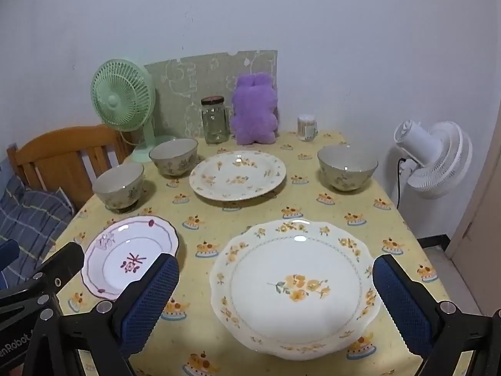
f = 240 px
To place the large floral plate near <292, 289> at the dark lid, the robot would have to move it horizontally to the left in the image.
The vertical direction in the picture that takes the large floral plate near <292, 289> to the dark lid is up.
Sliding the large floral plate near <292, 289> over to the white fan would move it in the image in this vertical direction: up.
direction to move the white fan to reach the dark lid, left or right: left
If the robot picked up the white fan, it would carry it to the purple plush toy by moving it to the left in the frame.
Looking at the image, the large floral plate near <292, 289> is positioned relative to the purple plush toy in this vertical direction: down.
